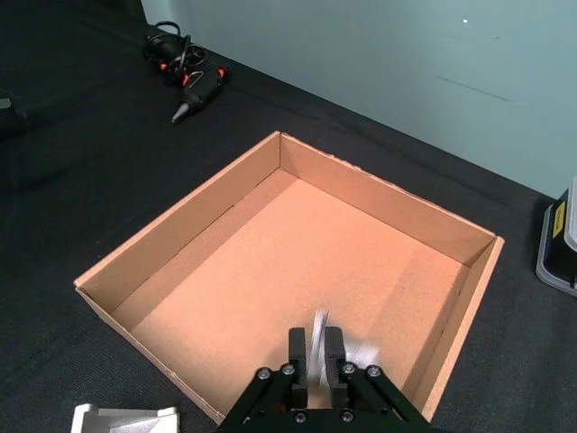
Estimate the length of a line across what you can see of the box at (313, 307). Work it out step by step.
Physical span ~ 20.2 cm
Edges: (146, 226), (450, 373)
Span in the image = sqrt((450 - 146)**2 + (373 - 226)**2) = 338 px
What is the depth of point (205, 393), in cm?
20.6
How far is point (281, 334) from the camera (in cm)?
23.2
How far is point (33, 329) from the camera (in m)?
0.227
